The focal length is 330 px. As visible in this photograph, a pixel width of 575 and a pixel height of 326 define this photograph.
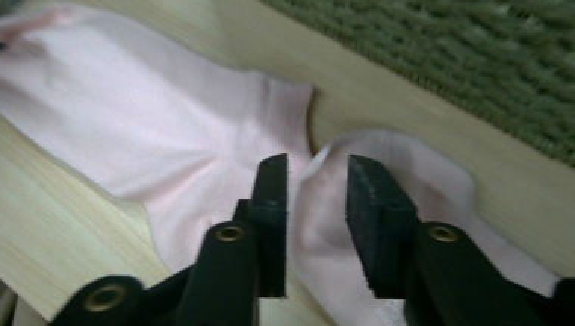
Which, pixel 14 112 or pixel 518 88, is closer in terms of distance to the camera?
pixel 518 88

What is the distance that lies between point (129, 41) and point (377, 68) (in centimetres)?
12.5

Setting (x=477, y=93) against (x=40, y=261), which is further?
(x=40, y=261)

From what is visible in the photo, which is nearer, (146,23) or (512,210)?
(512,210)

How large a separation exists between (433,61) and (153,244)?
0.140 m

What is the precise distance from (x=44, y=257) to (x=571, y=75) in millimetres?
215

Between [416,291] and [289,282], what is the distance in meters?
0.069

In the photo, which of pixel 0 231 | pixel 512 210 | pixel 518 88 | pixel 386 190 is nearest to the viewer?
pixel 386 190

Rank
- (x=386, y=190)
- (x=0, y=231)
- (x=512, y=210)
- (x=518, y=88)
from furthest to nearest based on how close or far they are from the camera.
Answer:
(x=0, y=231) > (x=512, y=210) > (x=518, y=88) > (x=386, y=190)

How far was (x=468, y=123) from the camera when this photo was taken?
0.143 metres

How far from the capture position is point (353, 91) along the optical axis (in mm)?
150

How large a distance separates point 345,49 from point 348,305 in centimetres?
11.1

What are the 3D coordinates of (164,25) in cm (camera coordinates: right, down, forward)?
(-6.3, -7.0, 16.7)

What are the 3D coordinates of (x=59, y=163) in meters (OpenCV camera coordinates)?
(-0.111, 0.000, 0.160)

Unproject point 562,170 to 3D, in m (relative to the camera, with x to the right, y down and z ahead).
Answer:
(0.115, 0.003, 0.135)

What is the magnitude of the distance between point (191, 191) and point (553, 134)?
0.149 meters

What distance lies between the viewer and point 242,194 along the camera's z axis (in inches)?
5.68

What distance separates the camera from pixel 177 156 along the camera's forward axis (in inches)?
6.05

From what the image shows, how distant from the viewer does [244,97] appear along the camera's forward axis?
0.510ft

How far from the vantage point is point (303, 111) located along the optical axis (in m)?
0.151

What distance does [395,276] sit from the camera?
7.6cm

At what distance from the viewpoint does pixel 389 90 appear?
14.9cm

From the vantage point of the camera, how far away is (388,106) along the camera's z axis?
148mm
